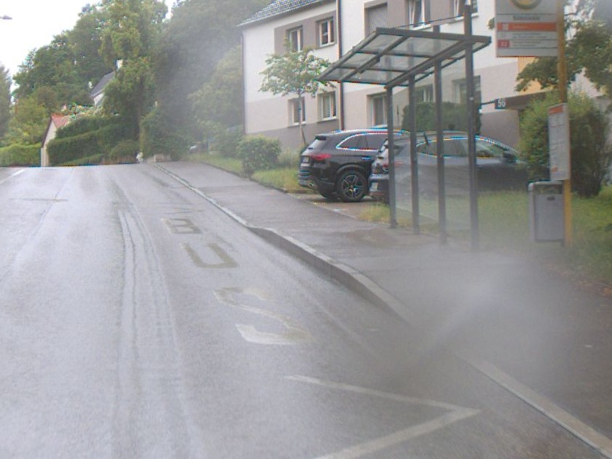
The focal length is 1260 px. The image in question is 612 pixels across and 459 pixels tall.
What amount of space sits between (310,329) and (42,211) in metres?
16.9

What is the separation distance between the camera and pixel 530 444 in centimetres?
684

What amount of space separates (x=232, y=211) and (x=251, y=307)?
49.6 feet

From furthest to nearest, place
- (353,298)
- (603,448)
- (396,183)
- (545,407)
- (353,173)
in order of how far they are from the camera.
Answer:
(353,173), (396,183), (353,298), (545,407), (603,448)

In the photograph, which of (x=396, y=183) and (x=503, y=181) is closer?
(x=396, y=183)

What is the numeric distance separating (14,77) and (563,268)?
58.7 meters

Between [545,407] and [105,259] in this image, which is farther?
[105,259]

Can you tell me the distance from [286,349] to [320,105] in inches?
1596

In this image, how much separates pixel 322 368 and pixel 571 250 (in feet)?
20.2

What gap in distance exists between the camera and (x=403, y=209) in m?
22.0

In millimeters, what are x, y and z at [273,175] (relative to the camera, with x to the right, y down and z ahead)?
(-954, -1503, 36603)

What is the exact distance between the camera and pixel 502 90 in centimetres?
3661

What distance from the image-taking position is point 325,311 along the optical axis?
12.0 meters

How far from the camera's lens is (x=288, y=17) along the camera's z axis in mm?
51545

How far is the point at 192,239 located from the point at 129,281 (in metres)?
6.16

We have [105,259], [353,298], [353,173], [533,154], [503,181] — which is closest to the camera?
[353,298]

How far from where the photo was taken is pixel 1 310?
11890 millimetres

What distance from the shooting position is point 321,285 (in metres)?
14.3

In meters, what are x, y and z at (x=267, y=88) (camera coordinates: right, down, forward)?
(-1.44, -5.02, 47.02)

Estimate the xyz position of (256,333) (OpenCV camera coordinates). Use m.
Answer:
(-0.42, 0.84, 10.72)

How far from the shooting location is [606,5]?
1398cm

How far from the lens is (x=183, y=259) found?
16.8m

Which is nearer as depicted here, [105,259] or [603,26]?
[603,26]
